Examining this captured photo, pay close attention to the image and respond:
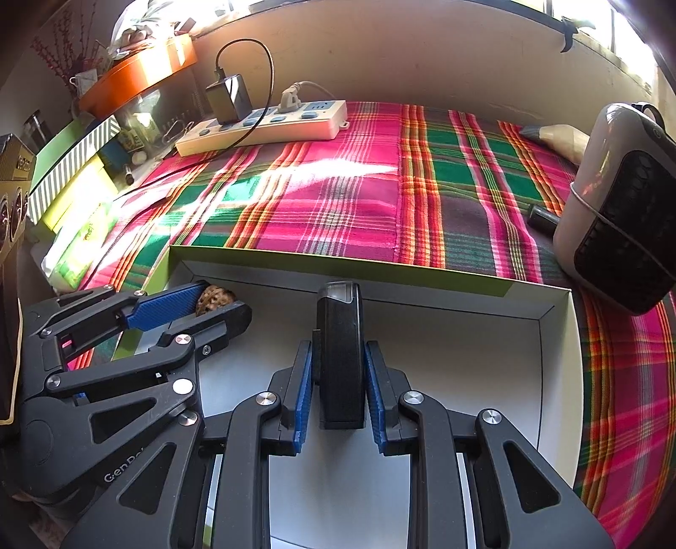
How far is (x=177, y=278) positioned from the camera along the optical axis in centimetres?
15.7

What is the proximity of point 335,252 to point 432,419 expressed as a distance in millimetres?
121

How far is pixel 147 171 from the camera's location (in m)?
0.334

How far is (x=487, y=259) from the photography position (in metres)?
0.151

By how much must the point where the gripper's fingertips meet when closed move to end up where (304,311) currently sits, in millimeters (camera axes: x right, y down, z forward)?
(-19, -21, 17)

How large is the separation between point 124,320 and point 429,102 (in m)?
0.476

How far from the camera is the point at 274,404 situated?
76mm

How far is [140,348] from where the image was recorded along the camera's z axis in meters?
0.127

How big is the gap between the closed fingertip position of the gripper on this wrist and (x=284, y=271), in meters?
0.053

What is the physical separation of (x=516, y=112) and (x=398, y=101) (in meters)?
0.209

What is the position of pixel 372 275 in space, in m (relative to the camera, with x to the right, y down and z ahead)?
(0.018, -0.004, 0.124)

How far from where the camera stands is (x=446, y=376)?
116mm

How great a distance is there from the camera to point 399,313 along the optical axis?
13.7 centimetres

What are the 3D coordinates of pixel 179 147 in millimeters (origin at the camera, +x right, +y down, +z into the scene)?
(-239, -208, 306)

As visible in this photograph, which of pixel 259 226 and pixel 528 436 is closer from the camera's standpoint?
pixel 528 436

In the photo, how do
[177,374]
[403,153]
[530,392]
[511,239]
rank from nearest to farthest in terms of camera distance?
[177,374]
[530,392]
[511,239]
[403,153]

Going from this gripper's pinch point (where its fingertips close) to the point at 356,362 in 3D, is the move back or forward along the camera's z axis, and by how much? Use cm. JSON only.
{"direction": "back", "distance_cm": 2.8}

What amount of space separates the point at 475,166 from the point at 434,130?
83mm

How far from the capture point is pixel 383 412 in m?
0.073

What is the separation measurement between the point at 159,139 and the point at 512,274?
568 millimetres

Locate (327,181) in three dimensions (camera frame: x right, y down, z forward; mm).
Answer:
(-7, -87, 209)

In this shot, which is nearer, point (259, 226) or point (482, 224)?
point (482, 224)

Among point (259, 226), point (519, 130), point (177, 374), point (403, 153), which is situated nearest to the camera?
point (177, 374)

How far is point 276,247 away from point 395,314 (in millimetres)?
93

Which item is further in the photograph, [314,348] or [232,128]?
[232,128]

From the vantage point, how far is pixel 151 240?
0.693 feet

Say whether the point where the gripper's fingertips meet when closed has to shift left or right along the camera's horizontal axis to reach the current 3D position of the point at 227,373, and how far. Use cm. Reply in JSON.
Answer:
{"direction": "left", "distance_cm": 6.2}
